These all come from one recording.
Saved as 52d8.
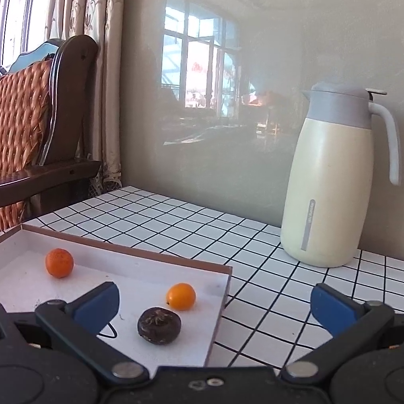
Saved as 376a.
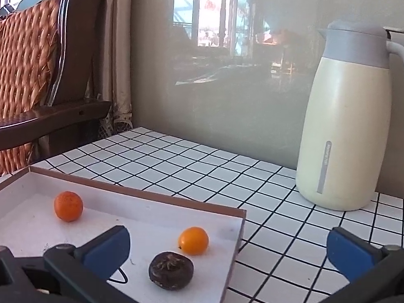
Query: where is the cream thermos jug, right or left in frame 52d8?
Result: right
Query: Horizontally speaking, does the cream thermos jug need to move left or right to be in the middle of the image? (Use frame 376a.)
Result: left
